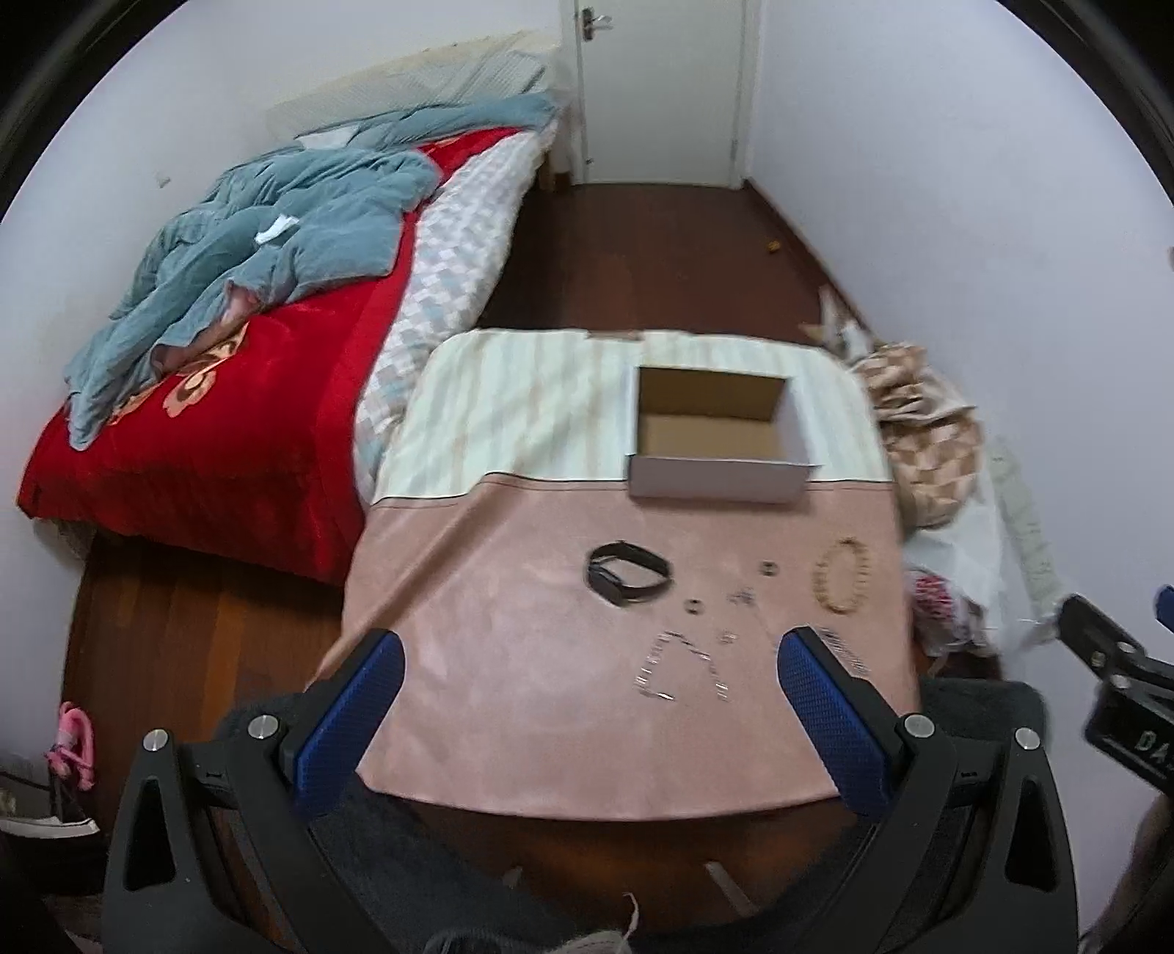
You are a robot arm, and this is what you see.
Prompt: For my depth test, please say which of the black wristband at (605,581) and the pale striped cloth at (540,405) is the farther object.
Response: pale striped cloth

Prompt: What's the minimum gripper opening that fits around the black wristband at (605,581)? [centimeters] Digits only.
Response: 7.8

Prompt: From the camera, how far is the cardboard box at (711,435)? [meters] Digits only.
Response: 0.496

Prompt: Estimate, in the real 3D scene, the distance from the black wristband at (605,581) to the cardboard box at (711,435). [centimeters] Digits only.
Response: 21.1

